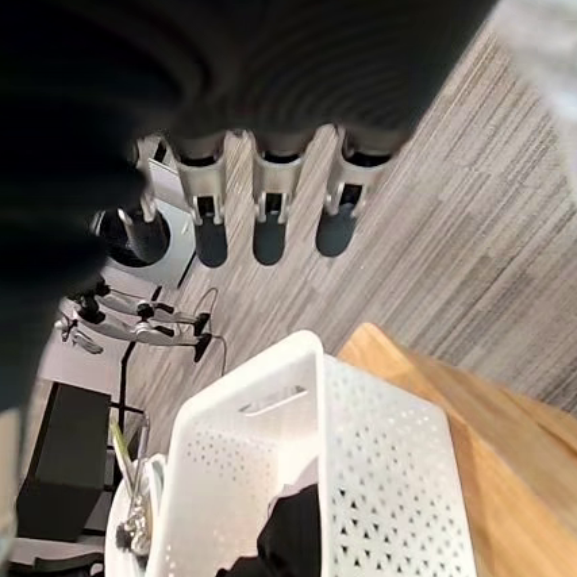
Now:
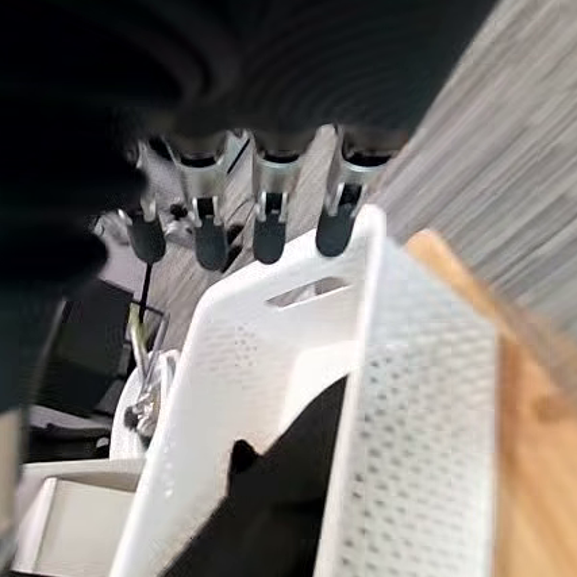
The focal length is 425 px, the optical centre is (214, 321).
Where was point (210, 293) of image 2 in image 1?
[186, 409]
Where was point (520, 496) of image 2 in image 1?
[500, 572]
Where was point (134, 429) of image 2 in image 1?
[128, 549]
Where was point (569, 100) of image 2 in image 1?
[468, 176]
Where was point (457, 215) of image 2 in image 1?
[398, 283]
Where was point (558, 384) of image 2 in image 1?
[507, 455]
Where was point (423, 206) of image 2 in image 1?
[367, 278]
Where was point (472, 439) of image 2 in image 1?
[445, 523]
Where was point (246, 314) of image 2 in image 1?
[222, 422]
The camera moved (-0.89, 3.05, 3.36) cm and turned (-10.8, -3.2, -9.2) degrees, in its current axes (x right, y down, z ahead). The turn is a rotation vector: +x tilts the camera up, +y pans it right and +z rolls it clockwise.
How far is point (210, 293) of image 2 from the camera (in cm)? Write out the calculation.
In image 1: (186, 409)
Lens distortion: small
Corrected for the turn = (186, 409) rotated by (10.8, 3.2, 9.2) degrees = (203, 324)
Shift in y = 324 - 293 = 31 px
Pixels from centre = 324 - 321 = 3 px
Depth = (focal length * move down - pixels from centre * move ahead) / shift = (425 * 3.05 - 3 * 3.36) / 31 = (1296.25 - 10.08) / 31 = 1286.17 / 31 = 41.5 cm
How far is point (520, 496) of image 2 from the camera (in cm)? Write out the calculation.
In image 1: (500, 572)
Lens distortion: small
Corrected for the turn = (500, 572) rotated by (10.8, 3.2, 9.2) degrees = (470, 521)
Shift in x = 470 - 520 = -50 px
Pixels from centre = 470 - 214 = 256 px
Depth = (focal length * move right - pixels from centre * move ahead) / shift = (425 * (-0.89) - 256 * 3.36) / (-50) = (-378.25 - 860.16) / (-50) = -1238.41 / (-50) = 24.8 cm
